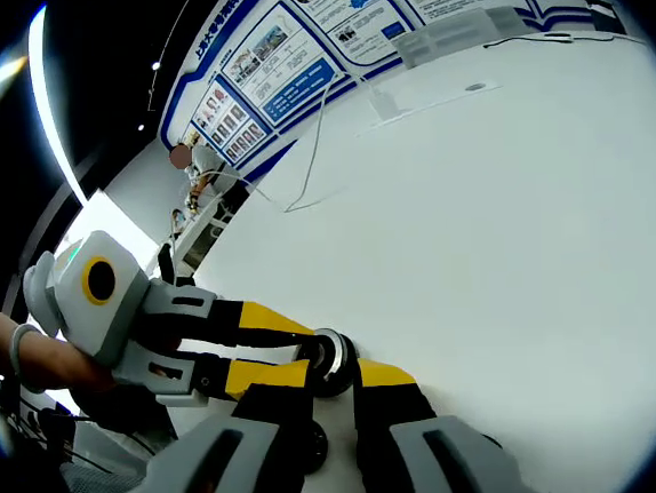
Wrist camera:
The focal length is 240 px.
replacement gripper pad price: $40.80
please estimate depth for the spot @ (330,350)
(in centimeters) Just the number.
12.5
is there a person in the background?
yes, someone is over by the wall on the left side.
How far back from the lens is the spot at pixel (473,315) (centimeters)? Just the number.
10.8
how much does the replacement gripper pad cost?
the replacement gripper pad costs $40.80.
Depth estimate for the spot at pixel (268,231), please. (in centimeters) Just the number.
39.4
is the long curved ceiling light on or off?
the curved ceiling light is on.
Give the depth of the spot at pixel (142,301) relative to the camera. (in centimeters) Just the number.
13.1
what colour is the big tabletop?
the tabletop is white.
